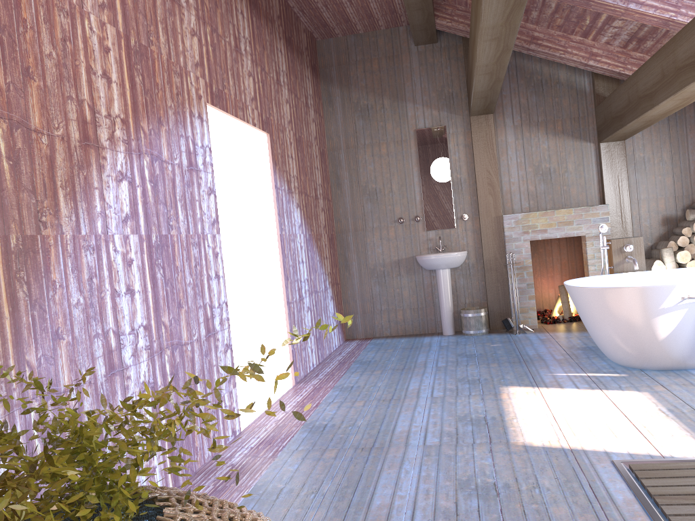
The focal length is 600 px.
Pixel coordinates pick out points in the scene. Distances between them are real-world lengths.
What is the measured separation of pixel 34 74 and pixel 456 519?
240 centimetres

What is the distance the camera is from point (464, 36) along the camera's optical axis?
647 cm

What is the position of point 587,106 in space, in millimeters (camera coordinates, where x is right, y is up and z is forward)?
(2685, 1728, 6735)

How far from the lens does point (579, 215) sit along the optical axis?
6.60 m

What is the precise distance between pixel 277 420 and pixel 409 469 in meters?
1.36

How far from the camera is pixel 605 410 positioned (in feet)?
11.8

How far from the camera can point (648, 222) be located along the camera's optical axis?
6669 millimetres

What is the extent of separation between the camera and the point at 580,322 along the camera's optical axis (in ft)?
22.4

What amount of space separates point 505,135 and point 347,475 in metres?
4.99

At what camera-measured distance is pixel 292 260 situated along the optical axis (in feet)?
17.8

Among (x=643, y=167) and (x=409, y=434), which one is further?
(x=643, y=167)

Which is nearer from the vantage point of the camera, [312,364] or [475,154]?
[312,364]

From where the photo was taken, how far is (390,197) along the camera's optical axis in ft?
23.5

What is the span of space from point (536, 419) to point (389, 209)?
3988 mm

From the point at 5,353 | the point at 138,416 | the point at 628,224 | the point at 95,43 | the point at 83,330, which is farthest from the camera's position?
the point at 628,224

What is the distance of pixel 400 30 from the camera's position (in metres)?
7.07

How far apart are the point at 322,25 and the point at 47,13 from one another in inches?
187

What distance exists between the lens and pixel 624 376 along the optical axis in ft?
14.1

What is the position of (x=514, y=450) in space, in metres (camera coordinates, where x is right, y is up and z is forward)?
(0.86, -0.98, 3.10)

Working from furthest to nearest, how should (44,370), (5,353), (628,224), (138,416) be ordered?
1. (628,224)
2. (44,370)
3. (5,353)
4. (138,416)

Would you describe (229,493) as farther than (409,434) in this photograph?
No

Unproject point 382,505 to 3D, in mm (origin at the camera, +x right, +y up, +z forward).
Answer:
(152, -1061, 2610)

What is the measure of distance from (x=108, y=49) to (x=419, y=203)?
4735mm
